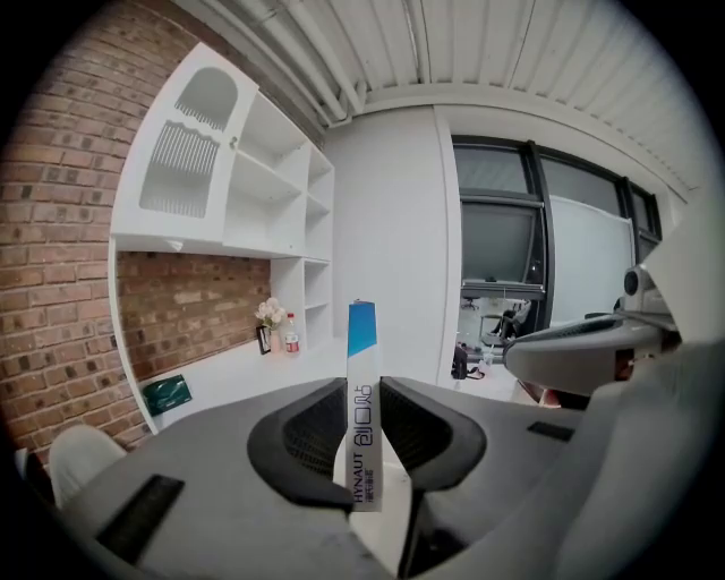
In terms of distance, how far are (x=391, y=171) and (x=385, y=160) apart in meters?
0.128

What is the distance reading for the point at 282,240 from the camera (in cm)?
81.4

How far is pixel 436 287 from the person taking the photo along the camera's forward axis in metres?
1.171

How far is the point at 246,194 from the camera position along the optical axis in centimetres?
68.5

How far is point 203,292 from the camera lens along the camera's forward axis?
1.944ft

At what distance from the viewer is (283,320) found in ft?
2.678

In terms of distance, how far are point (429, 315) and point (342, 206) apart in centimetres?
110.8

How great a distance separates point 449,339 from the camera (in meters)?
1.160

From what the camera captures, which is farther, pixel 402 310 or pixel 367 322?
pixel 402 310

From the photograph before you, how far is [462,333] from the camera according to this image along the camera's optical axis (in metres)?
1.511

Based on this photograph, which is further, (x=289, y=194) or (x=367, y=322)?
(x=289, y=194)

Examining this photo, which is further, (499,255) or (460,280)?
(499,255)

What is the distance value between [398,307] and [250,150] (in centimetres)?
135.0

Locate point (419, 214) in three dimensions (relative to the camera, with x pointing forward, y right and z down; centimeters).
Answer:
(116.7, 43.6, -55.9)

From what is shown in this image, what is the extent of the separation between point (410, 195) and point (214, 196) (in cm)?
122.3

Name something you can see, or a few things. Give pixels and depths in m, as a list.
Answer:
- box [360, 385]: 0.102 m

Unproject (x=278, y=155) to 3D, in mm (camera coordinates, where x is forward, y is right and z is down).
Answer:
(790, -485, -789)

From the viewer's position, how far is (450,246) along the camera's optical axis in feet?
3.669
